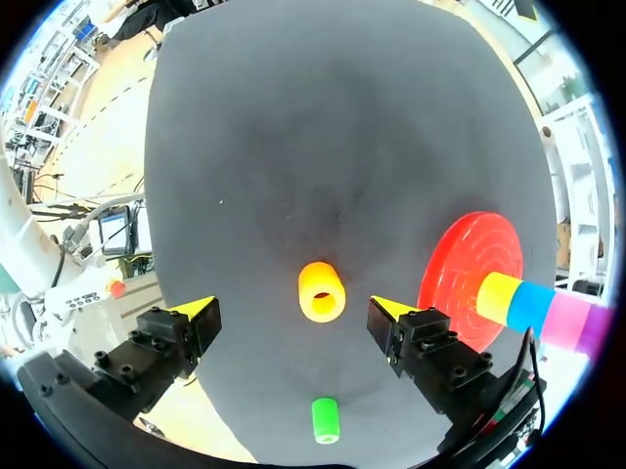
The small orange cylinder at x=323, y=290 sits 11.1 cm from the camera.
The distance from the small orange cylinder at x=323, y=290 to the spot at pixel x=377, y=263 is 7.2 cm.
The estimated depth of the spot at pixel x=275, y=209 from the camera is 16.6 cm.
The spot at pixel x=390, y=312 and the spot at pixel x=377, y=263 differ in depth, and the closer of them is the spot at pixel x=390, y=312.
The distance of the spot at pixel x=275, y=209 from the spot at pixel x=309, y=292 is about 7.9 cm.
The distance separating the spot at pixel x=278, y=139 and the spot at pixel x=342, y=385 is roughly 24.6 cm.
